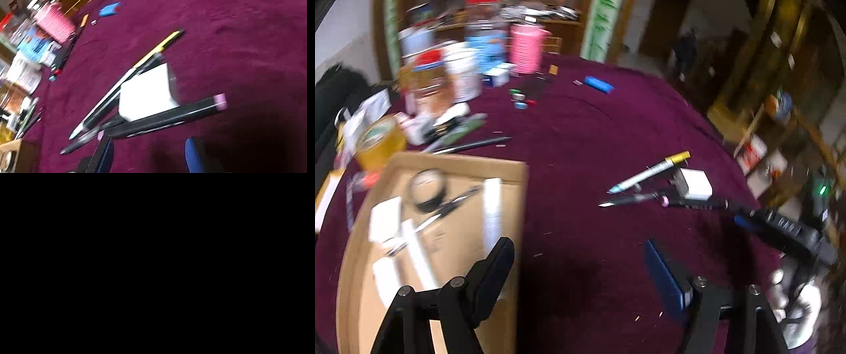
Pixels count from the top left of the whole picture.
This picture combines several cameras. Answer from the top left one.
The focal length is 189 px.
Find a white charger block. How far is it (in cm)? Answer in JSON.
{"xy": [148, 94], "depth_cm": 18.5}
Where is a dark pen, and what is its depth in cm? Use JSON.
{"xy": [77, 145], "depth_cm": 24.5}
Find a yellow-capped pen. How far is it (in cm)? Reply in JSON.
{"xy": [150, 55], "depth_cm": 25.3}
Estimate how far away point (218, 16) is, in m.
0.227
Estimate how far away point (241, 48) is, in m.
0.180
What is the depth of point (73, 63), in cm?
42.5
